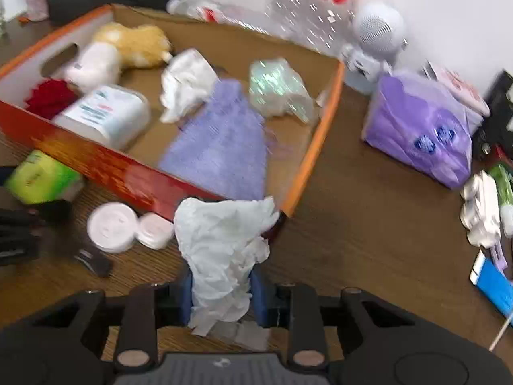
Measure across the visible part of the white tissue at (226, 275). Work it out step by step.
Real span ≈ 5.4 cm
Edge pixels: (226, 200), (227, 321)
Span in the image = sqrt((227 - 226)^2 + (321 - 200)^2) = 121 px
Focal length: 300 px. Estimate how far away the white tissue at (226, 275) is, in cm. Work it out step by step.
Depth = focal length * real span / span in the image = 300 * 5.4 / 121 = 13.4 cm
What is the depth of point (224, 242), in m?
0.13
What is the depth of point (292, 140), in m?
0.29
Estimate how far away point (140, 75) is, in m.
0.34
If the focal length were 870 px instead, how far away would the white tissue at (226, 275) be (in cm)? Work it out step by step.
Depth = focal length * real span / span in the image = 870 * 5.4 / 121 = 38.8 cm
